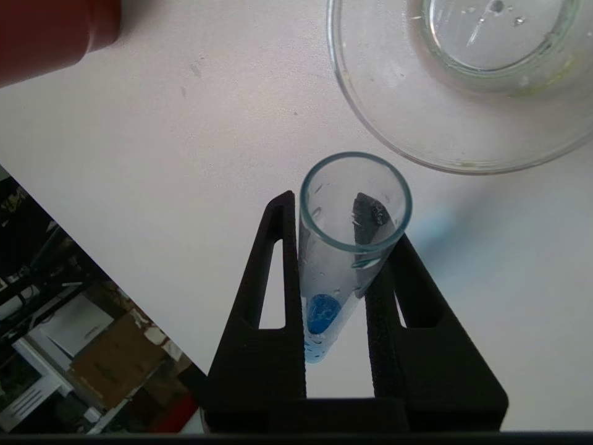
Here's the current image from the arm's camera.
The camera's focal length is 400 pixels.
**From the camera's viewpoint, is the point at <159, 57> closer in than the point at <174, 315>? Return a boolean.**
True

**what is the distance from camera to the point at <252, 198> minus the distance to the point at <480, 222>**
By about 6.9 cm.

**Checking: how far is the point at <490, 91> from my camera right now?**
Roughly 15.2 cm from the viewpoint.

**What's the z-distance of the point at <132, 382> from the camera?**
Somewhere near 224.8 cm.

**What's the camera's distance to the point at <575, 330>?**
It's roughly 18.7 cm from the lens.

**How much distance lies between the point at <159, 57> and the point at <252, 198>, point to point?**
It's about 9.9 cm.

